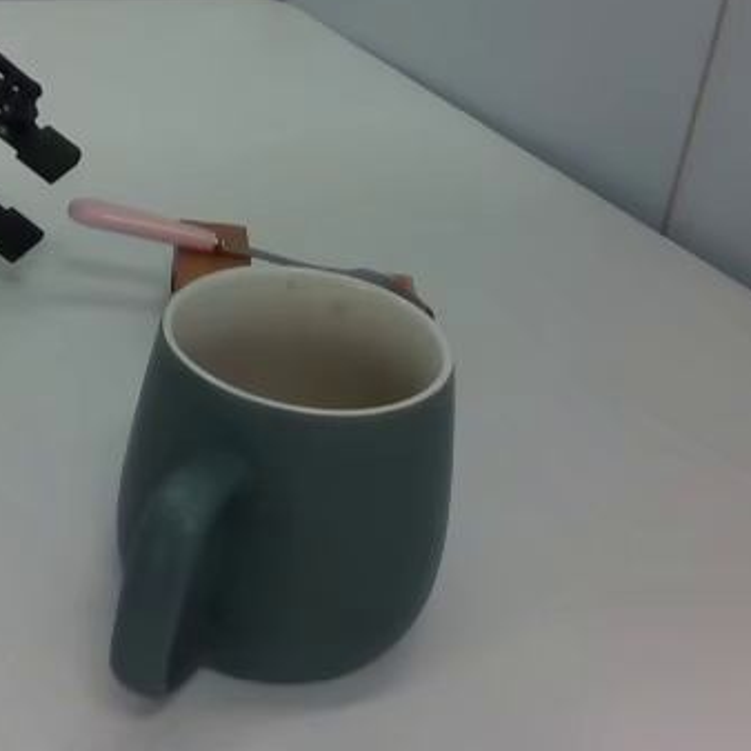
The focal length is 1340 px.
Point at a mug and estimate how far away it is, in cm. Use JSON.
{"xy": [283, 494], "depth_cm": 33.0}
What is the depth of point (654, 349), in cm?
56.6
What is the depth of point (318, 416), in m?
0.326
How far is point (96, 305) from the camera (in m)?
0.544
